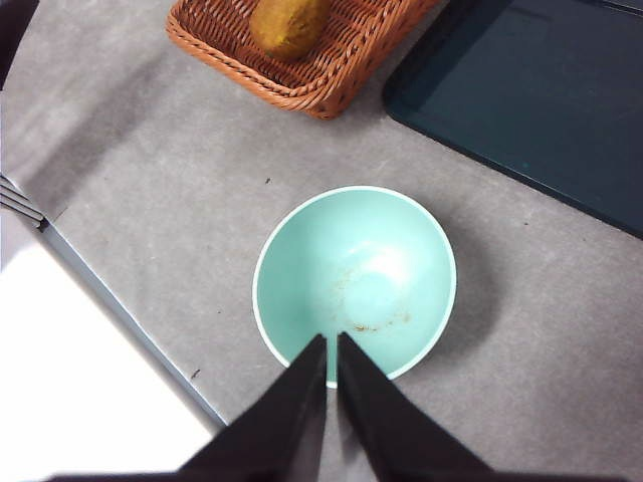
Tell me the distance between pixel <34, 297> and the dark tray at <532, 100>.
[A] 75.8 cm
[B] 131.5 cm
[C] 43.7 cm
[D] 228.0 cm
C
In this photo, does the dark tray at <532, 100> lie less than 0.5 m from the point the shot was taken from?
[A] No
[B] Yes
B
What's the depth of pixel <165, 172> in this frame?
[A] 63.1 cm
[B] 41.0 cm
B
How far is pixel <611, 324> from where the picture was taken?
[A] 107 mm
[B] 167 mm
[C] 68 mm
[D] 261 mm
D
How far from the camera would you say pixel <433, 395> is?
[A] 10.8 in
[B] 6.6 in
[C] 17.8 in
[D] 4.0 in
A
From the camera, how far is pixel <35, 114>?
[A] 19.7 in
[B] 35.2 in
A
